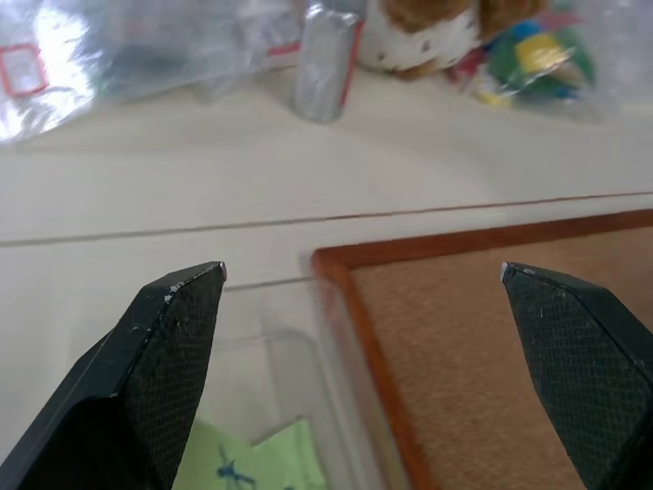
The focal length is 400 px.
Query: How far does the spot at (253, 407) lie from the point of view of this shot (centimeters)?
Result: 19.6 cm.
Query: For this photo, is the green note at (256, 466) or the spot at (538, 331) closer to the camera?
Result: The spot at (538, 331).
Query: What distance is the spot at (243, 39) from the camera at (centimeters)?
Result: 30.9 cm.
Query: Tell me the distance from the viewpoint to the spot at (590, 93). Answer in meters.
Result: 0.423 m.
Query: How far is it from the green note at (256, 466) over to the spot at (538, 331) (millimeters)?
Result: 145 mm.
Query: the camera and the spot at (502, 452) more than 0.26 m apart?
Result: No.
